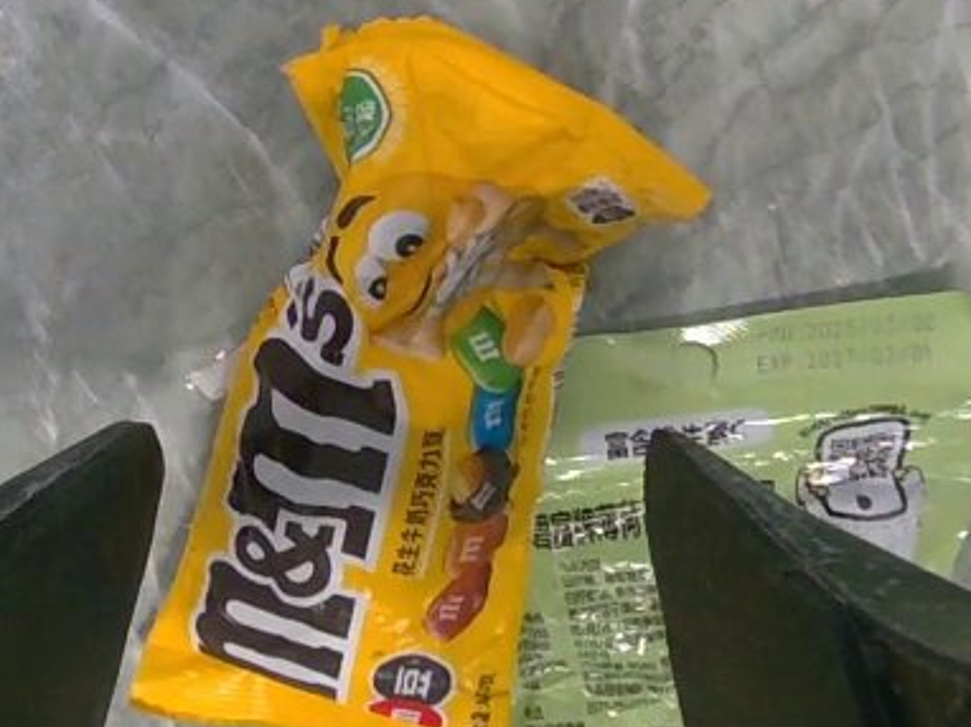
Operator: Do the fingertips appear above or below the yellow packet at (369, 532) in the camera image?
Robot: above
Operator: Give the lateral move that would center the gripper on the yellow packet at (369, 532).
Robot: left by 11 millimetres
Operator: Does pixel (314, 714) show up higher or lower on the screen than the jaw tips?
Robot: lower
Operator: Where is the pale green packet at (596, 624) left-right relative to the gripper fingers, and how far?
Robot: right by 26 millimetres
